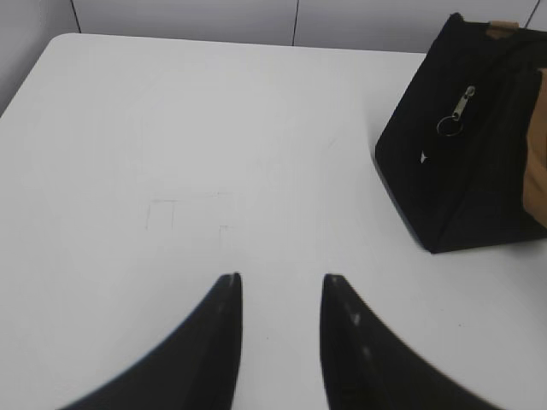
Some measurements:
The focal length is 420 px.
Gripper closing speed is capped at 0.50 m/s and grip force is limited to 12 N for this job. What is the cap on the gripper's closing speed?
The closing speed is capped at 0.50 m/s.
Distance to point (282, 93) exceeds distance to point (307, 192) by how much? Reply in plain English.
Something like 14 centimeters.
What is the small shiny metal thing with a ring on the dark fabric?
A zipper pull
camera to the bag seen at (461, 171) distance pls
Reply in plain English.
It's roughly 37 centimeters from the lens.
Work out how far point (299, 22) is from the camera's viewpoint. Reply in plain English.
Roughly 78 centimeters from the viewpoint.
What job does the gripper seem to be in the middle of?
Unclear; perhaps handling the black fabric item
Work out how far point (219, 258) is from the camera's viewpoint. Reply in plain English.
I'd estimate 43 centimeters.
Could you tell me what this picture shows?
A mostly empty white tabletop seen from above, with two dark gripper fingers at the bottom and a black fabric item with a metal zipper pull and some tan material at the right edge.
